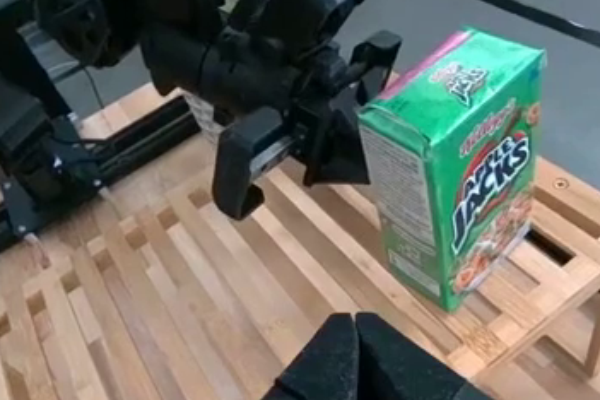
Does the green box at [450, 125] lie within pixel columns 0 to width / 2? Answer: No.
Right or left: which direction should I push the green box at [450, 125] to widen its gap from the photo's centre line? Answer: Right.
